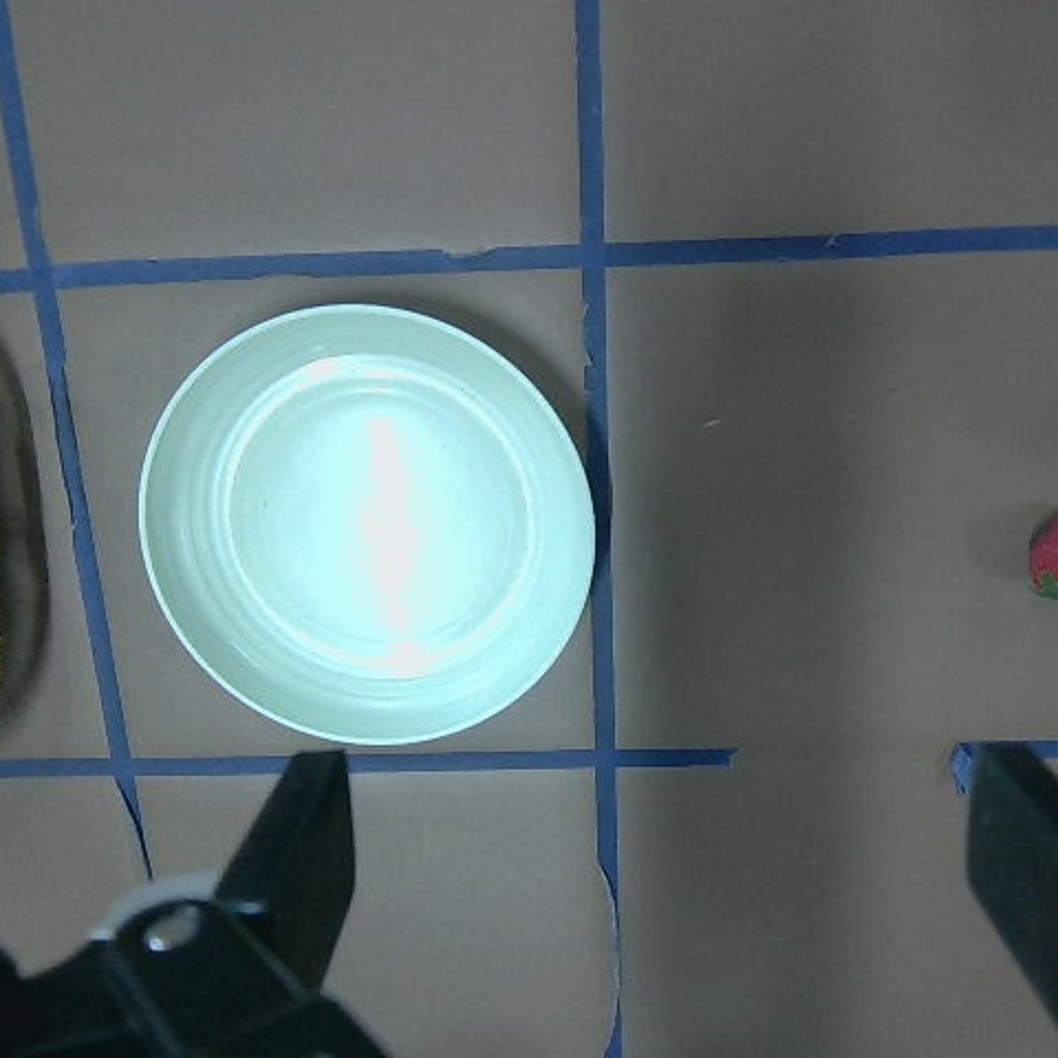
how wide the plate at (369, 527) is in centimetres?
20 cm
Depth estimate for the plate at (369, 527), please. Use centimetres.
47 cm
